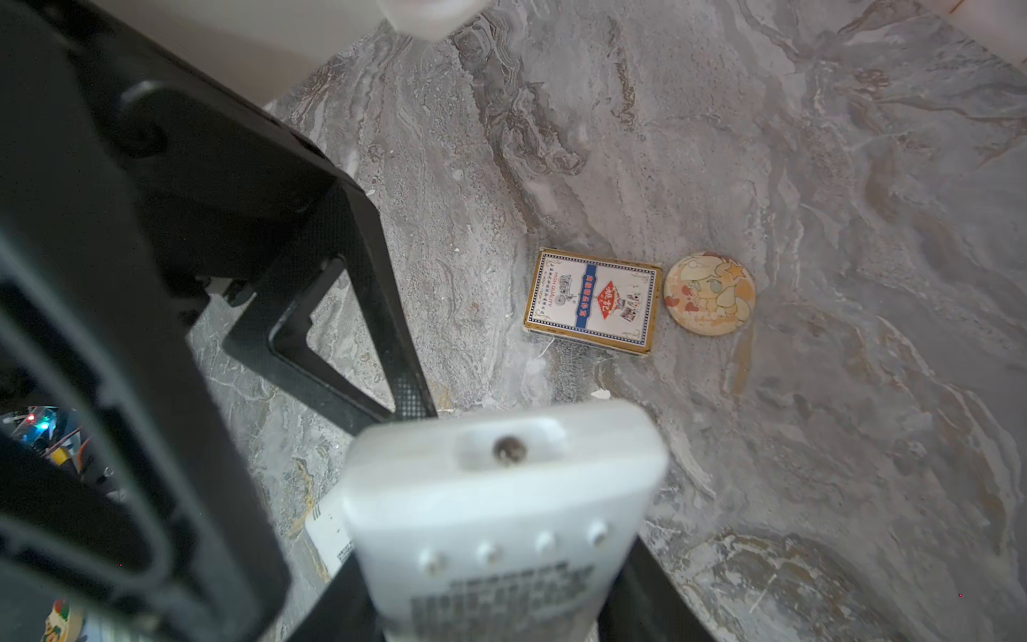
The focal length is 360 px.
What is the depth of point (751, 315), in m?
0.250
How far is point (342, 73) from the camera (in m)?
0.393
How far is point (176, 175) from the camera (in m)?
0.077
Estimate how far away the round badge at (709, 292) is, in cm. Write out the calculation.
Actual size ≈ 5.5 cm
Opposite edges: (696, 332), (722, 256)
Apparent size = √((722 - 696)² + (332 - 256)²) = 80 px
Depth = focal length · actual size / apparent size = 360 · 5.5 / 80 = 24.8 cm
